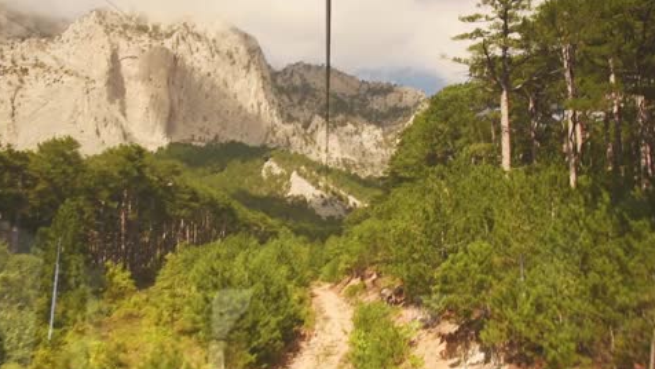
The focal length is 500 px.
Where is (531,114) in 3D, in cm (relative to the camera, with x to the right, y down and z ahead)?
(1041, -354, 2665)

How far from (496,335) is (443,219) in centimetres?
657

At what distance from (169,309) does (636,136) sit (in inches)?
981

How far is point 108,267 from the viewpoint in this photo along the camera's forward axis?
3650 centimetres

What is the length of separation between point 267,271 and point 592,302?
15571mm

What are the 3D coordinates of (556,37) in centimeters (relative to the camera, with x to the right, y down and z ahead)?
(875, -561, 2008)

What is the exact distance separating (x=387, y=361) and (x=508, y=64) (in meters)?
13.7

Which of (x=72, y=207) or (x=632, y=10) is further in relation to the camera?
(x=72, y=207)

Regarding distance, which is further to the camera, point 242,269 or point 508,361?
point 242,269

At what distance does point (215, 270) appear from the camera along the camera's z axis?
2180 cm

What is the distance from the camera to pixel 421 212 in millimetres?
19577

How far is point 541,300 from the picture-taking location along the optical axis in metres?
10.4

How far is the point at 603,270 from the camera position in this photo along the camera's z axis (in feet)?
31.4

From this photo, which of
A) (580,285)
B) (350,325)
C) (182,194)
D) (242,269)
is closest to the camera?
(580,285)

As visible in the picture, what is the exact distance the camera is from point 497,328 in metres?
12.0

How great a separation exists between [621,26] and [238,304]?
1621cm

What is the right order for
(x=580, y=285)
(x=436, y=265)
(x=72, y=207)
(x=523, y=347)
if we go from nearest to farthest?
(x=580, y=285)
(x=523, y=347)
(x=436, y=265)
(x=72, y=207)

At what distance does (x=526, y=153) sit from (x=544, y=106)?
3.22m

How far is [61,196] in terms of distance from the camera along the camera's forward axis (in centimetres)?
4540

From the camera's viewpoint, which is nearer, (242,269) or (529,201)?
(529,201)

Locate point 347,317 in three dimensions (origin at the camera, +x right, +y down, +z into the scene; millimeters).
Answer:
(1115, 7660, 29007)

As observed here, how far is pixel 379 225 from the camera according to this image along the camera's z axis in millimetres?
32106

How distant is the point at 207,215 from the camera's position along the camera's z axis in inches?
3046
